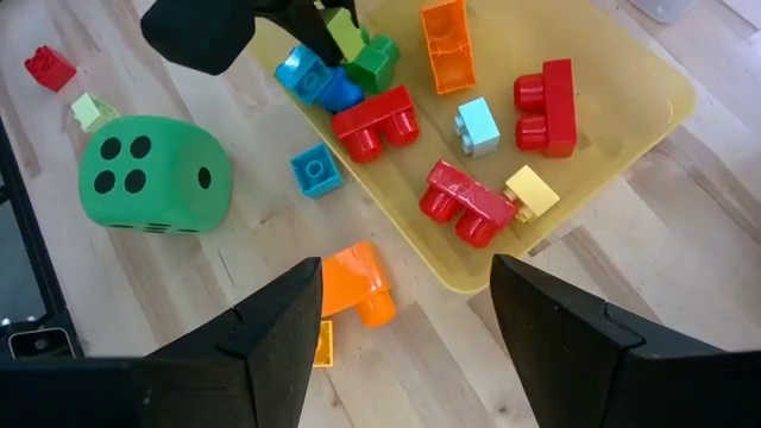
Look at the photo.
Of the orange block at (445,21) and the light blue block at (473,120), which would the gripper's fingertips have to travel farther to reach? orange block
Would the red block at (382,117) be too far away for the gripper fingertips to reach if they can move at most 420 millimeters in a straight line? no
